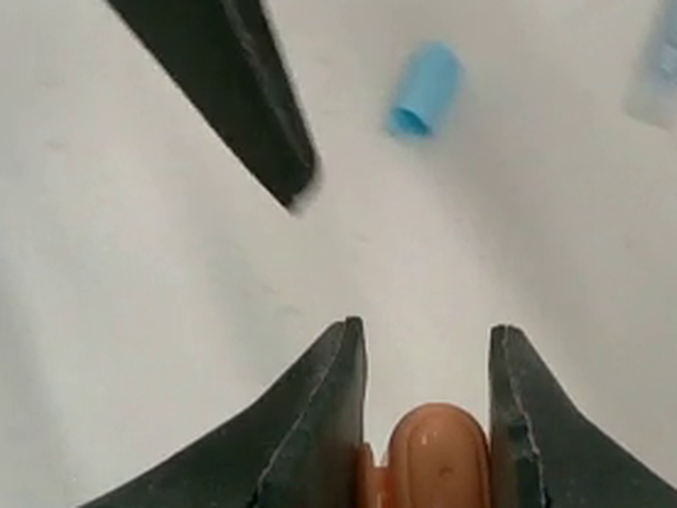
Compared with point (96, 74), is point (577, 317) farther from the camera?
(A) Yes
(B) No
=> B
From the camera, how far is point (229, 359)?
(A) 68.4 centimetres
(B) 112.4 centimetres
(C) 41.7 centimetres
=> C
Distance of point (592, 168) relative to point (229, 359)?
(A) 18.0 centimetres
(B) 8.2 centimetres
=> A
